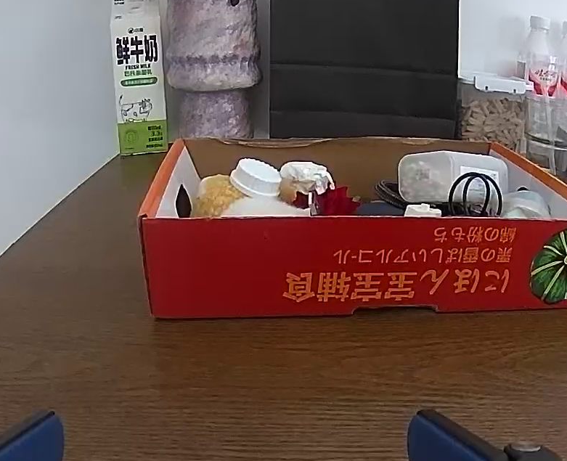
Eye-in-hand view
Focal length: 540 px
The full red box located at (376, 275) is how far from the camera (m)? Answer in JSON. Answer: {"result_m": 0.339}
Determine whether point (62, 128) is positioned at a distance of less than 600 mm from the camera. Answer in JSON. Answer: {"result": false}
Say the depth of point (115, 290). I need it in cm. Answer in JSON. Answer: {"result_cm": 38.7}
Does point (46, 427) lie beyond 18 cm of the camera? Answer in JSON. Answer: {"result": false}
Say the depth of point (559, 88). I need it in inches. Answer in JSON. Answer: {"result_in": 29.3}
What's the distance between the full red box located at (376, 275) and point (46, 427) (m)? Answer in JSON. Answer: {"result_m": 0.253}
